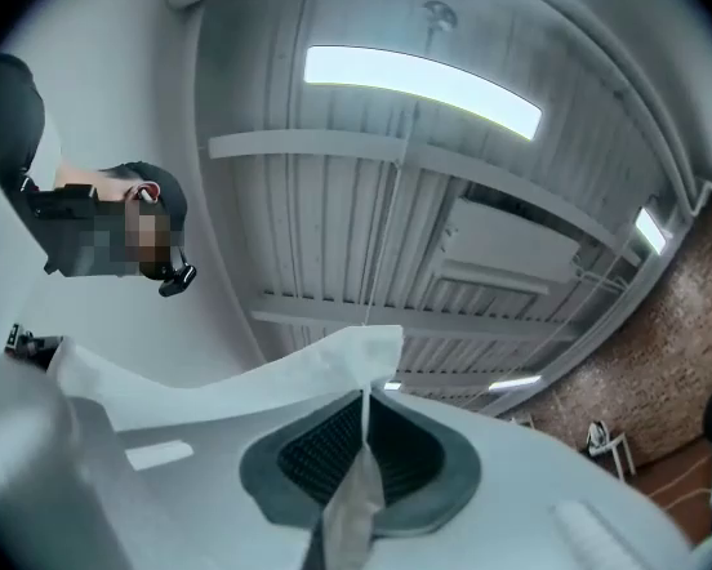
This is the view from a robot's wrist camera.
How far is the spot at <386, 244> from me, looking through this camera in metres?
Answer: 1.85
Does the spot at <277, 284> appear closer to the camera than the spot at <486, 265> in this picture? (yes/no)
Answer: no
Can you estimate how far the spot at <428, 295> is from the spot at <236, 368> in metres?
Answer: 2.51
Figure out the depth difference between the spot at <315, 271> and the closer spot at <254, 209>
Measure in metres.
Answer: 0.42
Say the depth of the spot at <236, 368>. Measure in metres.
Answer: 2.07
How far is the spot at <428, 295> from where the picture was taken in metres?
Answer: 2.24
